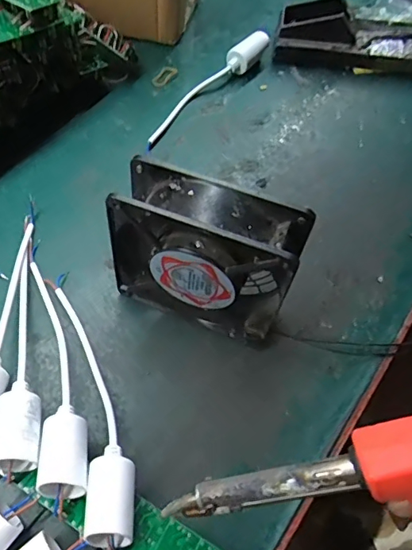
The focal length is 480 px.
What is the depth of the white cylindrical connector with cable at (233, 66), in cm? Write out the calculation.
Edges: (148, 151), (266, 32)
Real span ~ 17.1 cm
Apparent span = sqrt((266 - 148)**2 + (151 - 32)**2) = 168 px
Depth = focal length * real span / apparent span = 480 * 17.1 / 168 = 48.9 cm
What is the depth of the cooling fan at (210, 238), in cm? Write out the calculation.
Edges: (105, 203), (298, 268)
Real span ~ 14.1 cm
Apparent span = sqrt((298 - 105)**2 + (268 - 203)**2) = 204 px
Depth = focal length * real span / apparent span = 480 * 14.1 / 204 = 33.2 cm
